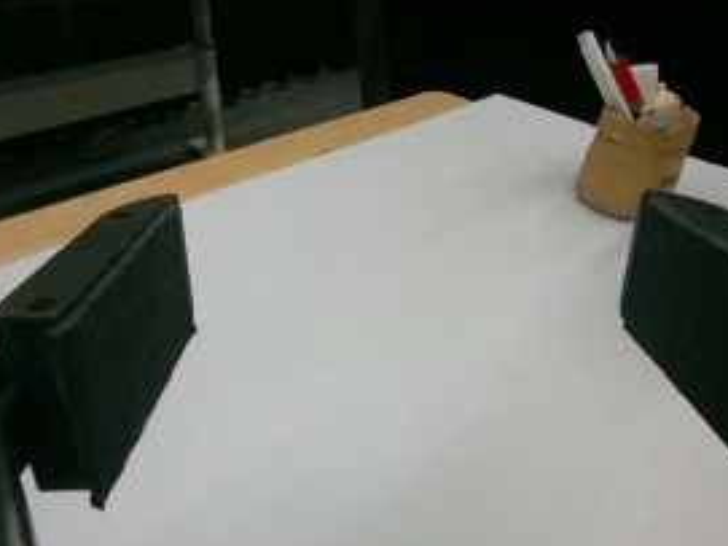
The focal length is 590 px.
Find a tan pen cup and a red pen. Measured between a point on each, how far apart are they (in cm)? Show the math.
Tan pen cup: pixel (635, 154), depth ≈ 44.1 cm
Red pen: pixel (619, 63), depth ≈ 43.5 cm
Difference across the image ≈ 6.9 cm
Depth difference = 44.1 - 43.5 = 0.6 cm
Total distance = sqrt(difference across the image^2 + depth difference^2) = sqrt(6.9^2 + 0.6^2) = 6.9 cm
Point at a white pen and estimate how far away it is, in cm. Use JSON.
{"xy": [586, 41], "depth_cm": 44.1}
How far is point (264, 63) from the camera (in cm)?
257.2
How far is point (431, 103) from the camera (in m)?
0.73
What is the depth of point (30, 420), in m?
0.07
